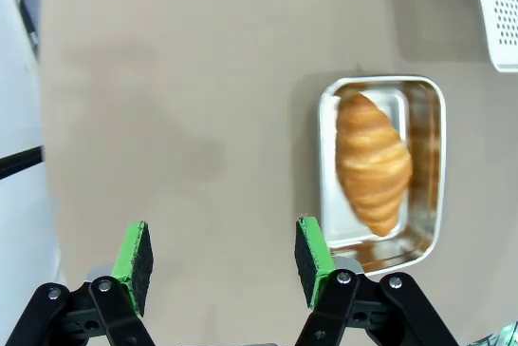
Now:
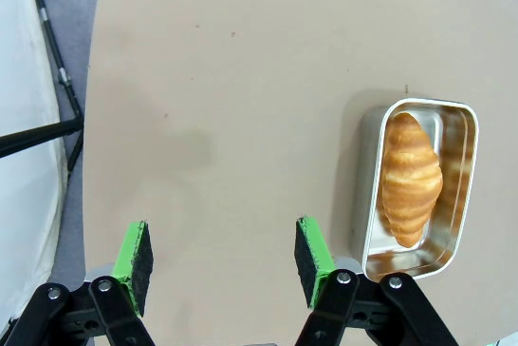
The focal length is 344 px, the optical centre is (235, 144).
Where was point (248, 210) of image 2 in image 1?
[203, 210]
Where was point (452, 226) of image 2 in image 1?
[428, 210]
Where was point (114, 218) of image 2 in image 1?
[78, 227]
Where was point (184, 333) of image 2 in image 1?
[161, 336]
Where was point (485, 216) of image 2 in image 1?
[474, 195]
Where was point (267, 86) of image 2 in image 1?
[206, 85]
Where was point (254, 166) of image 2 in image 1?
[204, 166]
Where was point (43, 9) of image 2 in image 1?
[32, 33]
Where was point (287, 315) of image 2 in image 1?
[263, 314]
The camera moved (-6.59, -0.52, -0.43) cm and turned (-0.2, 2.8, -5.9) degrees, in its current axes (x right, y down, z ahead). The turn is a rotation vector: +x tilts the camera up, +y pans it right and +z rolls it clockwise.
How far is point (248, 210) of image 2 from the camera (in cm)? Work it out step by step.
In image 1: (203, 210)
Lens distortion: small
Without the rotation = (203, 210) rotated by (0.2, -2.8, 5.9) degrees = (179, 205)
Shift in x = 179 - 248 = -69 px
Pixels from centre = 179 - 235 = -56 px
Depth = (focal length * move right - pixels from centre * move ahead) / shift = (344 * (-6.59) - (-56) * (-0.43)) / (-69) = (-2266.96 - 24.08) / (-69) = -2291.04 / (-69) = 33.2 cm
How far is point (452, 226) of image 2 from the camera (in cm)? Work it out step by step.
In image 1: (428, 210)
Lens distortion: too large to triangulate
Depth by eye: about 32.7 cm
